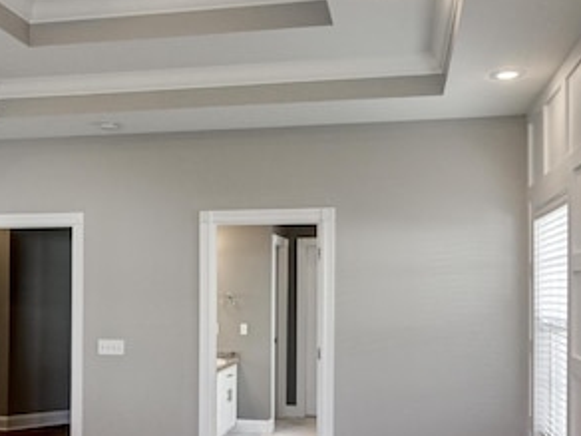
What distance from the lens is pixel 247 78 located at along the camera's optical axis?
4594 millimetres

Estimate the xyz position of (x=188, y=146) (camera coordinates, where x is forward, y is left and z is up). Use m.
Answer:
(5.33, 0.73, 0.50)

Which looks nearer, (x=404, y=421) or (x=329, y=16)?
(x=329, y=16)

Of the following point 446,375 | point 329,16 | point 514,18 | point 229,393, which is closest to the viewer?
point 514,18

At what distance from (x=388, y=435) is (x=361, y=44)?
8.25ft

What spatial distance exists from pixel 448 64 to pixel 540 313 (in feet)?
5.32

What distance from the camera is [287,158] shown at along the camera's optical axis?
525cm

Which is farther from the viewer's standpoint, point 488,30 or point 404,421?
point 404,421

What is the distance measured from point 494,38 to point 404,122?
1.68m

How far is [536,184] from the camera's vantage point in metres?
4.74

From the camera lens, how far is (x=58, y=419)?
25.2 ft

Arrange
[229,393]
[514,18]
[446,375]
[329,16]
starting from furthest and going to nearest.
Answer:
[229,393]
[446,375]
[329,16]
[514,18]

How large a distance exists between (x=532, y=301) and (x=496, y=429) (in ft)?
2.80

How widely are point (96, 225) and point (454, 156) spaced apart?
2495 millimetres

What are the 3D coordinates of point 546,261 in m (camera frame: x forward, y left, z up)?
(4.47, -1.41, -0.25)

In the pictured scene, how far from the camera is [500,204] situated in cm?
509

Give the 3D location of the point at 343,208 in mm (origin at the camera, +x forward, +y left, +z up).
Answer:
(5187, -340, 63)

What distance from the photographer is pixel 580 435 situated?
3.49m

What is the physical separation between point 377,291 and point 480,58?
1.86 m

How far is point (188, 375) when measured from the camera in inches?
206

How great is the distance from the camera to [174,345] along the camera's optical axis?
5.26m

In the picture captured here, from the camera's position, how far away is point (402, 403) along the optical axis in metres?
5.07

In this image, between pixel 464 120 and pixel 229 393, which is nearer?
pixel 464 120
